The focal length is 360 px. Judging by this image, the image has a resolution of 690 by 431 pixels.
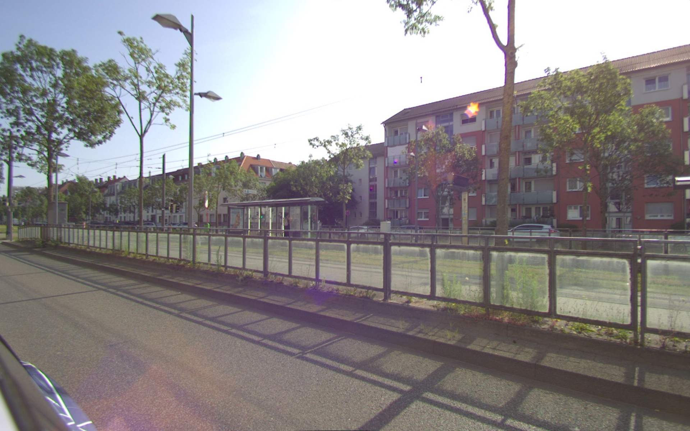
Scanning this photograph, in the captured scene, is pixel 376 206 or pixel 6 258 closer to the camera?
pixel 6 258

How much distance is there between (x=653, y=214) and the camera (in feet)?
98.9

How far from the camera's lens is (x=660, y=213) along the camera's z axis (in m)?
29.7

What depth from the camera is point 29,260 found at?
14206 mm

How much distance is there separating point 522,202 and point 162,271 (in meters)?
35.4

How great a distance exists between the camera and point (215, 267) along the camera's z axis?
8.53 meters

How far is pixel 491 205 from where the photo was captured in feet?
129

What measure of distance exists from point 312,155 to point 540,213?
79.8 feet

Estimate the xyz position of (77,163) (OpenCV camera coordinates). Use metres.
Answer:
(-23.33, -4.34, 31.89)

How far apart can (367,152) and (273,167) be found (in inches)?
2204

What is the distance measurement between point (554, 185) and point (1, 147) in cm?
4226

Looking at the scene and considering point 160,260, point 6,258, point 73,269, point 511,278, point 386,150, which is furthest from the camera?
point 386,150

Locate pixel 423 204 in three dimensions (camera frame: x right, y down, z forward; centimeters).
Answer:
(1014, -118, 4333)

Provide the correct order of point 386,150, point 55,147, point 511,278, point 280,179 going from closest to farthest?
point 511,278 < point 55,147 < point 386,150 < point 280,179

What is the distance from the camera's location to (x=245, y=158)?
71025mm

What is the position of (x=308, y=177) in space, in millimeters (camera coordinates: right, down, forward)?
(-3470, -3954, 39408)

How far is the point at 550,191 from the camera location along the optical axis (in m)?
34.4

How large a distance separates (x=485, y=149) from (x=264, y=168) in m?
43.0

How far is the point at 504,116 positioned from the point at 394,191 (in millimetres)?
43297

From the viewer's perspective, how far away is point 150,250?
10.4 metres

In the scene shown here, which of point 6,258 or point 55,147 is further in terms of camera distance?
point 55,147

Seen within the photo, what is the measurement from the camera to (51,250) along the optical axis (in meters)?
17.1

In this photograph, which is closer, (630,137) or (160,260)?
(160,260)
